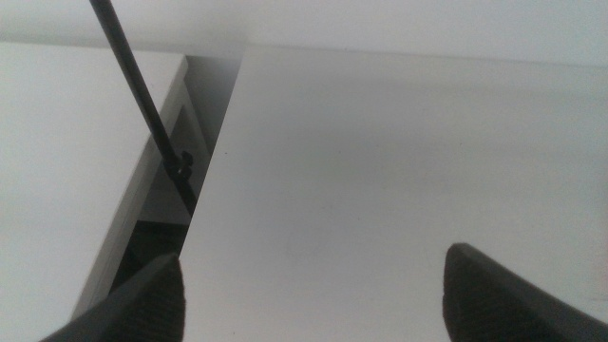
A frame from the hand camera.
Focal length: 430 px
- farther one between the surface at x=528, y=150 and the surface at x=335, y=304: The surface at x=528, y=150
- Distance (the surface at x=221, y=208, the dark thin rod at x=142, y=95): 165 mm
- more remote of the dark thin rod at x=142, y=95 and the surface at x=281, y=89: The surface at x=281, y=89
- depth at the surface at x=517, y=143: 569 mm
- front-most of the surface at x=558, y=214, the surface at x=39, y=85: The surface at x=558, y=214
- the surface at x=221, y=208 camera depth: 536 mm
